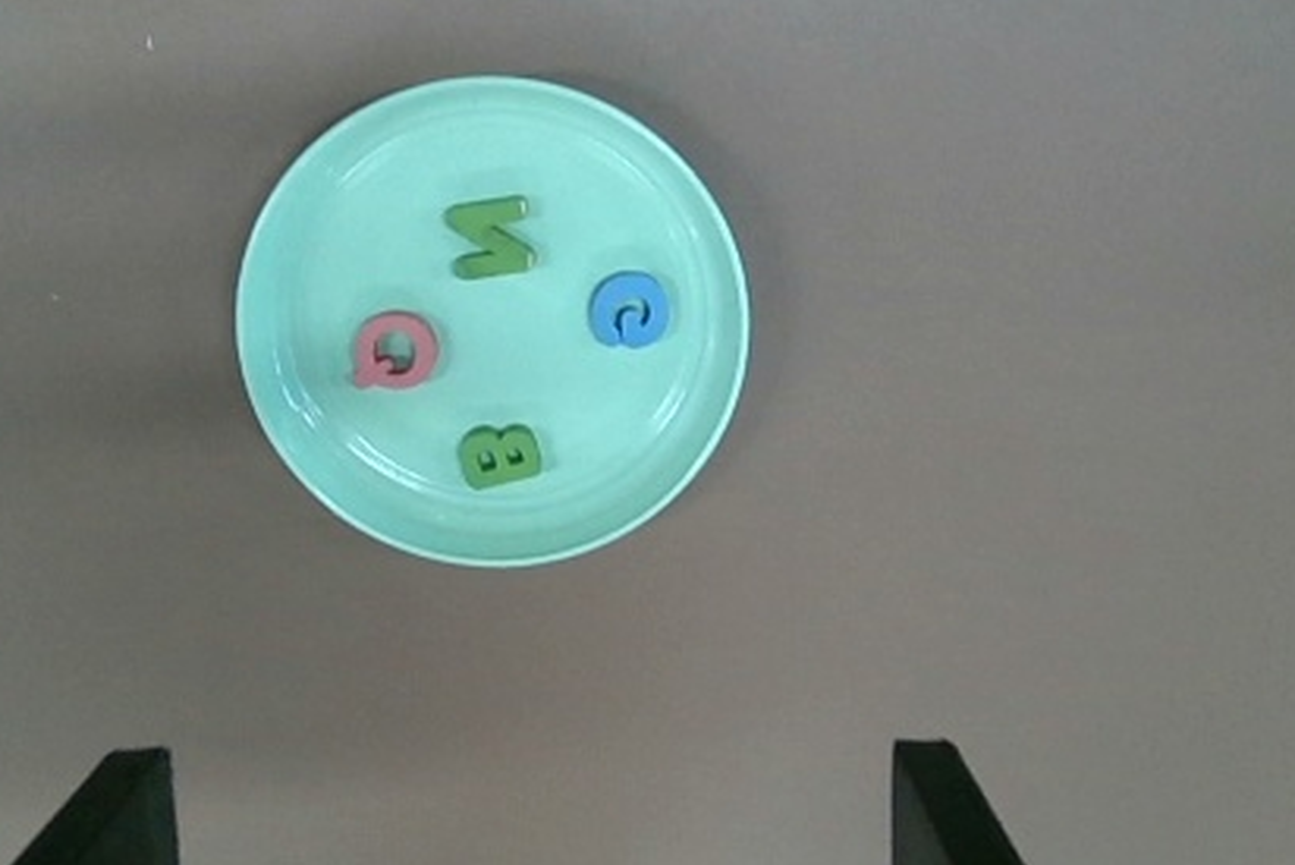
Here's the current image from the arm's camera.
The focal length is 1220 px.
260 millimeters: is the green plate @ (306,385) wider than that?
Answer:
no
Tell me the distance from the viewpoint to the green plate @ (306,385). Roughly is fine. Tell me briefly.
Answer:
Estimated at 487 millimeters.
